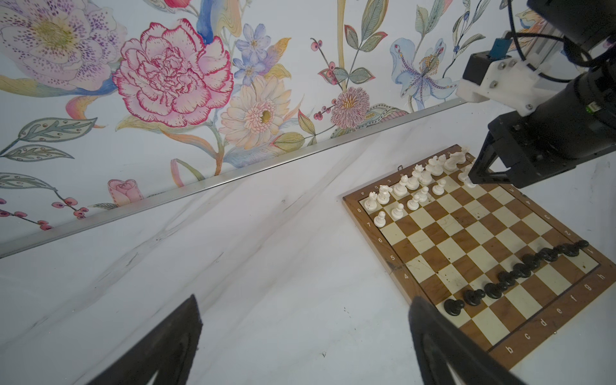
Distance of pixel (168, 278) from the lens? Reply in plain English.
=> 30.0 centimetres.
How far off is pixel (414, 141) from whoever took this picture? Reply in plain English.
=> Around 42.6 centimetres.
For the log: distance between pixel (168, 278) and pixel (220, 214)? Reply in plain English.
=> Close to 10.7 centimetres.
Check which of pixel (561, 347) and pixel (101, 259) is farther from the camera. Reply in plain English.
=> My answer is pixel (101, 259).
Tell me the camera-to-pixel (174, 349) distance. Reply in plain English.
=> That's 7.9 centimetres.
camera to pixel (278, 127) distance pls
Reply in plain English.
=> I'd estimate 41.7 centimetres.
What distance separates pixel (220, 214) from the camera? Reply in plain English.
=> It's roughly 35.5 centimetres from the lens.
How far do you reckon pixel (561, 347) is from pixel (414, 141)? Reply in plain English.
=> Approximately 31.8 centimetres.
